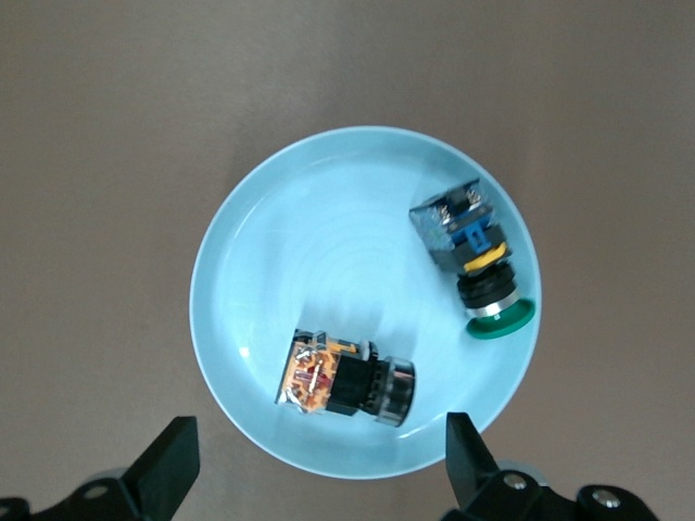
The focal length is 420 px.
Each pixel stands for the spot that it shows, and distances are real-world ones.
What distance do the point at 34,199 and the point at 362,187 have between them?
0.550 ft

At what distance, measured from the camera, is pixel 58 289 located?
21.5 cm

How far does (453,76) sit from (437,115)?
0.078 ft

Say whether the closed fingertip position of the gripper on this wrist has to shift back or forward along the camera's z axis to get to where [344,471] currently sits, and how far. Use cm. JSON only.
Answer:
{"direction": "forward", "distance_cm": 6.2}

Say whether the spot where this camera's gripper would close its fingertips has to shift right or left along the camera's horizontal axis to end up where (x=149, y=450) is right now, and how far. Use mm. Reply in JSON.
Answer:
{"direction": "left", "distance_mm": 50}

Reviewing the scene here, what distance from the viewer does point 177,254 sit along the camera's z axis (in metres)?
0.222

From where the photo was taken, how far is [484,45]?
236 mm

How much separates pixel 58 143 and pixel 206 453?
180 mm

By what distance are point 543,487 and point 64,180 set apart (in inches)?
9.54

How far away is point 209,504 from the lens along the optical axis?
0.765ft

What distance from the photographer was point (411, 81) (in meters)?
0.232

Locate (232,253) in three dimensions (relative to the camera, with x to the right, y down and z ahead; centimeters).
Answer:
(-6.2, -0.6, 22.1)

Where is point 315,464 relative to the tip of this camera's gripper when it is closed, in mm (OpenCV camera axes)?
(-9, 44, 60)

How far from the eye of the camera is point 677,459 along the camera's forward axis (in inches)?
10.63

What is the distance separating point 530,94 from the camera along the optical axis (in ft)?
0.791

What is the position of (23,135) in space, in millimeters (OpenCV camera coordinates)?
(-163, -65, 208)

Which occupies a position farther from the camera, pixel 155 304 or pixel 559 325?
pixel 559 325

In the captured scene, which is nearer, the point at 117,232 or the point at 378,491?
the point at 117,232

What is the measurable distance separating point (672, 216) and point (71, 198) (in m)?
0.345

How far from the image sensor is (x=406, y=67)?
0.231 m

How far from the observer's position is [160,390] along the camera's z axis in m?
0.225

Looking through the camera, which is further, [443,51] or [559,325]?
[559,325]

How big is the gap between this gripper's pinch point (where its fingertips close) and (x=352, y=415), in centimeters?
5.9

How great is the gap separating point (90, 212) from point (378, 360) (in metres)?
0.167

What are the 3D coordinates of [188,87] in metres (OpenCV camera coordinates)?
(-0.084, -0.092, 0.217)
